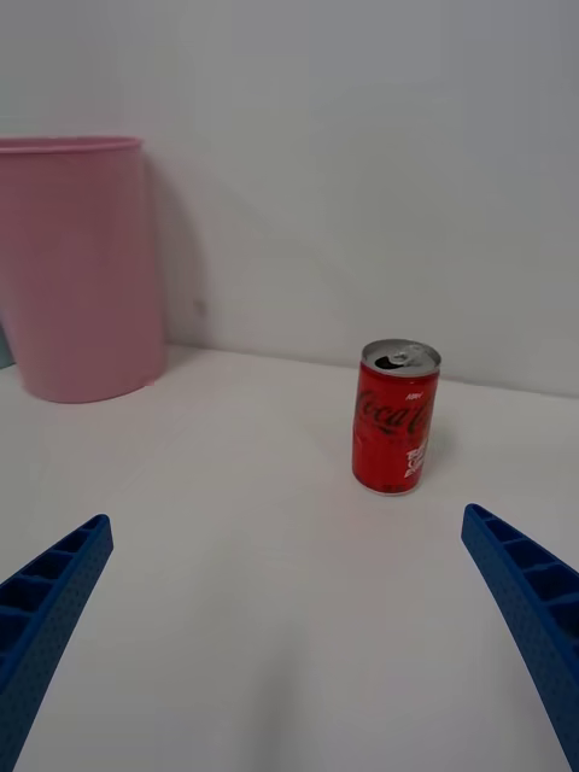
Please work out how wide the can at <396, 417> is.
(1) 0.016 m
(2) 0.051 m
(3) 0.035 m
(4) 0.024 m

2

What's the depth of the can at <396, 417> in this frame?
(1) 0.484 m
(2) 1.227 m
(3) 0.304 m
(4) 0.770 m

3

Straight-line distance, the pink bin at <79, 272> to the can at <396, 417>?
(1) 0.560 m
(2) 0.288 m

2

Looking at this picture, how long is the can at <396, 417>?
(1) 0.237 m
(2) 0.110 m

2

